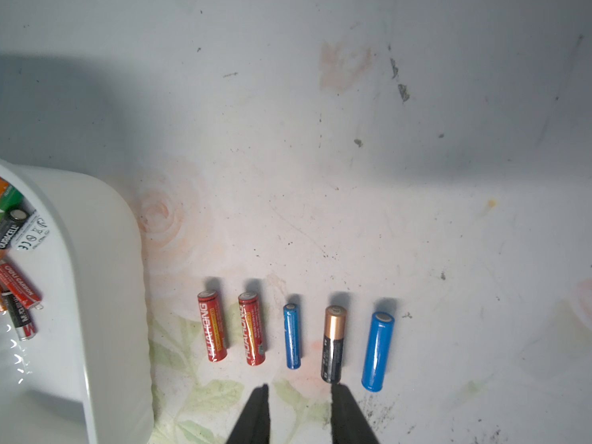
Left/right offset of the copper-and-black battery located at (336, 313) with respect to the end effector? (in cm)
2.8 cm right

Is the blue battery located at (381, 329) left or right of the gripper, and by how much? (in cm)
5.6 cm right

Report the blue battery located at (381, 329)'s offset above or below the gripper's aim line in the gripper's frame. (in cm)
3.3 cm down

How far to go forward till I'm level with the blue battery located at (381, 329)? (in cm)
6.5 cm

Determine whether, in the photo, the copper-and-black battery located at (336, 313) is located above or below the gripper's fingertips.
above

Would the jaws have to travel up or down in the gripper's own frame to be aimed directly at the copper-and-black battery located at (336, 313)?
down

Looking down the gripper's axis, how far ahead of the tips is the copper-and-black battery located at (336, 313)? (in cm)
7.2 cm

